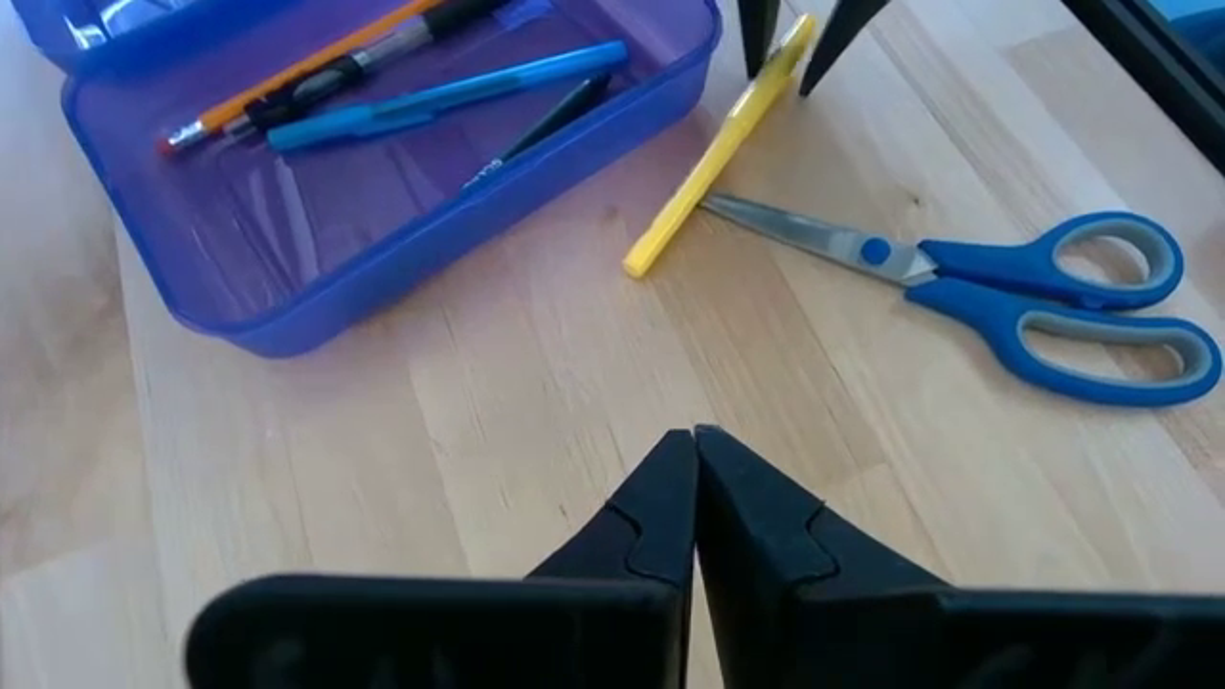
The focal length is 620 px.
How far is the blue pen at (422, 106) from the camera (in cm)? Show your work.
Physical span: about 15.0 cm
Endpoints: (269, 144), (626, 56)
Span in pixels = sqrt((626 - 269)^2 + (144 - 56)^2) = 368 px
Distance = focal length * physical span / span in pixels = 620 * 15.0 / 368 = 25.3 cm
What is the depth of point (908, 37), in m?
0.272
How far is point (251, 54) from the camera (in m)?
0.251
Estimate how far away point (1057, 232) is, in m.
0.224
